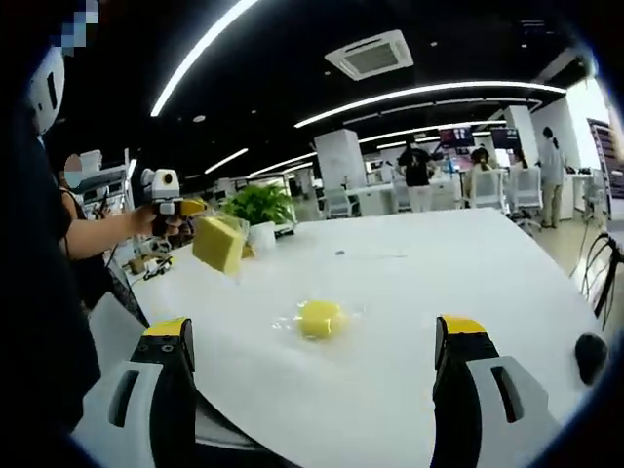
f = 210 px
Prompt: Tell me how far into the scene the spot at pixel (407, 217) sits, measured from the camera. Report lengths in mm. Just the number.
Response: 991

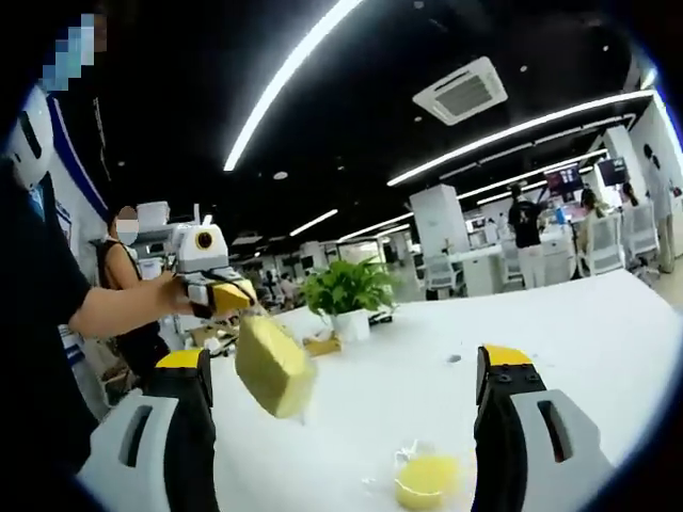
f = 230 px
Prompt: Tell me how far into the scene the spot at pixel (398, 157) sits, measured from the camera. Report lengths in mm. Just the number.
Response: 3552

